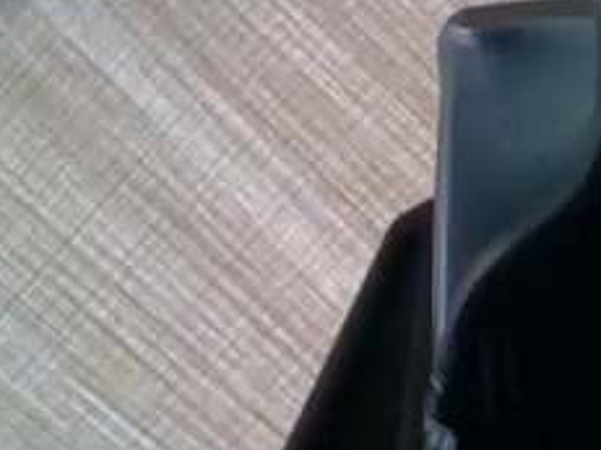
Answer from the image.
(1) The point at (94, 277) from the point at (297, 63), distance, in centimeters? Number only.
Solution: 6.2
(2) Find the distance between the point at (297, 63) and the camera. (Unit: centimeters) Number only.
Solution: 17.9
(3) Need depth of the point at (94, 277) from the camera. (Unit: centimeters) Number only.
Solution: 19.4
